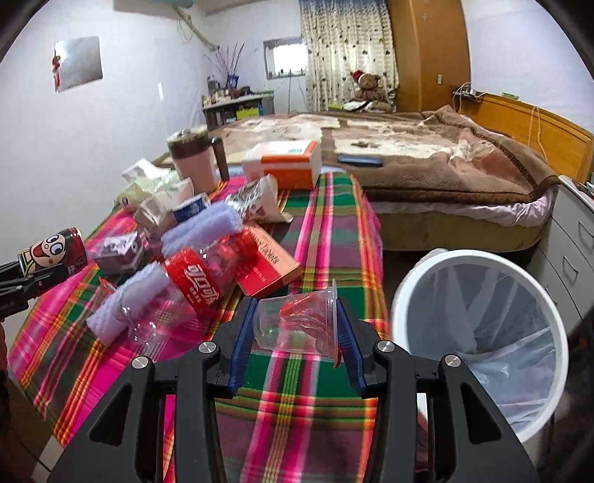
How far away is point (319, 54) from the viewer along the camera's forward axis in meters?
1.920

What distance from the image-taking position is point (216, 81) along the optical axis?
2136mm

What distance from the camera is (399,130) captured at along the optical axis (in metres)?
1.125

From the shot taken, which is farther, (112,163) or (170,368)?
(112,163)

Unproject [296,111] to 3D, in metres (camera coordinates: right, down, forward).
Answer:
(-0.002, -1.519, 2.402)

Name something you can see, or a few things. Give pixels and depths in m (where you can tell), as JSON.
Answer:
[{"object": "bed", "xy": [411, 155], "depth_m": 0.743}, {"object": "pink jug", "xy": [195, 159], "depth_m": 0.384}, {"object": "clear plastic cup", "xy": [295, 324]}, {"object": "orange-white box", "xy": [283, 163], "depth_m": 0.372}, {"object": "empty Coca-Cola bottle", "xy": [186, 290], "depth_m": 0.175}, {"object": "red box", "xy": [268, 268], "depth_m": 0.227}]

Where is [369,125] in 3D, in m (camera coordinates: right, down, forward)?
(0.440, -0.700, 1.222)

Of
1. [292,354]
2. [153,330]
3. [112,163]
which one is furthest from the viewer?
[112,163]

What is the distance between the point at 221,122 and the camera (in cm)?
223.8

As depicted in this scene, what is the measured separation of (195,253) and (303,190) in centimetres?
25.0

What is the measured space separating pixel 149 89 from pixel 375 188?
1.927m

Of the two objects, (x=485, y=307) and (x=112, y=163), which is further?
(x=112, y=163)

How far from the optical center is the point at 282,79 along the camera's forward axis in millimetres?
2203

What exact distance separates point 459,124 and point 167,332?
1.540 meters

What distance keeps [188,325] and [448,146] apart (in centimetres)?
119.2

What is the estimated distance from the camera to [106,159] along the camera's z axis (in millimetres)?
1060

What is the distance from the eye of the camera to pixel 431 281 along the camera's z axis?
0.765 feet

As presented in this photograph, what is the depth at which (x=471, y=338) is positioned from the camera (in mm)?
261
